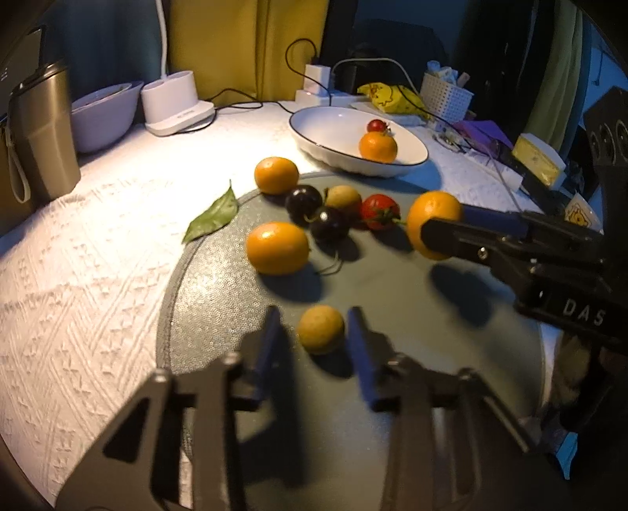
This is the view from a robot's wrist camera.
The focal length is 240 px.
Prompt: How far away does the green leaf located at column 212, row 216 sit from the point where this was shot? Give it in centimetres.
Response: It's 17.2 centimetres away.

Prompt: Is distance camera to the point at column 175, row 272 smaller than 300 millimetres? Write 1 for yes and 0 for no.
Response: 1

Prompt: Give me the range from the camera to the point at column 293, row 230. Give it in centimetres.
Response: About 13.6 centimetres from the camera.

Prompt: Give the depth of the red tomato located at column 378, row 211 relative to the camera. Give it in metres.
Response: Maybe 0.163 metres.

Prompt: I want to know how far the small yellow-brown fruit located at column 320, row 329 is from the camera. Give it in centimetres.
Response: Close to 10.9 centimetres.

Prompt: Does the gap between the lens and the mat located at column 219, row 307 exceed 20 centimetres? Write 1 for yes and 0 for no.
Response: 0

